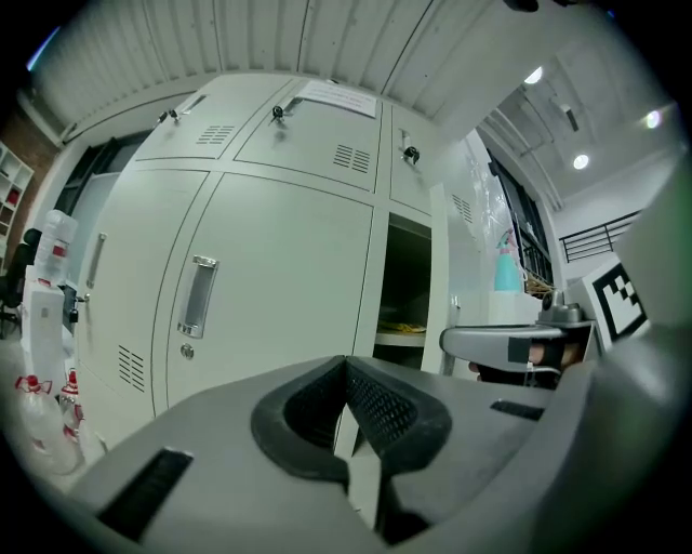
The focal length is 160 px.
| measured depth of the closed locker at pixel (270, 291) | 203 mm |
| distance camera to the spot at (209, 238) | 191 mm |
| depth reading for the spot at (249, 183) | 219 mm |
| line length the spot at (209, 238) to the closed locker at pixel (270, 291) | 123 mm |
